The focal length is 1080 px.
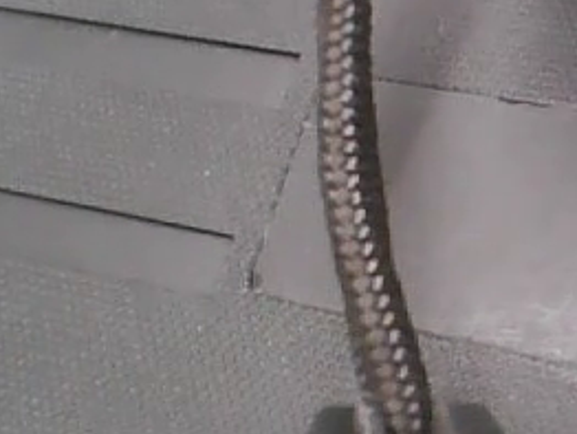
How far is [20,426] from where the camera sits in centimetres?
18.3

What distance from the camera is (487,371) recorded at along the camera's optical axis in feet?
0.539

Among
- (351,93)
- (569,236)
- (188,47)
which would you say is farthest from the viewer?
(188,47)

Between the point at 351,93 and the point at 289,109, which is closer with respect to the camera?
the point at 351,93

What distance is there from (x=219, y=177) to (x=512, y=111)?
53 mm

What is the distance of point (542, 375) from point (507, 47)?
61mm

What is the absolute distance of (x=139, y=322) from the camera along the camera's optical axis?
7.28 inches

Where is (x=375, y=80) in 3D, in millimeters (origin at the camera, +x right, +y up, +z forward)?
(16, 24, 193)

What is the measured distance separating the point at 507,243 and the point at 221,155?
0.055m

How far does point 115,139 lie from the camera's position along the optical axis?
20.4cm

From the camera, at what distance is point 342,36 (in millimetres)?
139

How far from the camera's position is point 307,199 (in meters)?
0.186

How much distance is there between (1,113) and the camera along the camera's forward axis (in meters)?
0.215

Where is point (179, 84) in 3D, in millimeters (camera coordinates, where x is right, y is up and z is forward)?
(-20, 24, 206)

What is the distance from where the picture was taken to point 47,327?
190 millimetres

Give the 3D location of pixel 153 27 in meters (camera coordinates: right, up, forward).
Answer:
(-0.025, 0.036, 0.212)

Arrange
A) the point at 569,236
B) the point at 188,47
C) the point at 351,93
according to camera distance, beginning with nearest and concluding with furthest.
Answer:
the point at 351,93 → the point at 569,236 → the point at 188,47

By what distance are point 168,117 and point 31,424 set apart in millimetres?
59

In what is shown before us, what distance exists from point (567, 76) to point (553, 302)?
1.65 inches

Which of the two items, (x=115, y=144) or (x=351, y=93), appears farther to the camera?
(x=115, y=144)

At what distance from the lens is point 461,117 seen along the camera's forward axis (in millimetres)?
186

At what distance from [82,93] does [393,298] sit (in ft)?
0.326
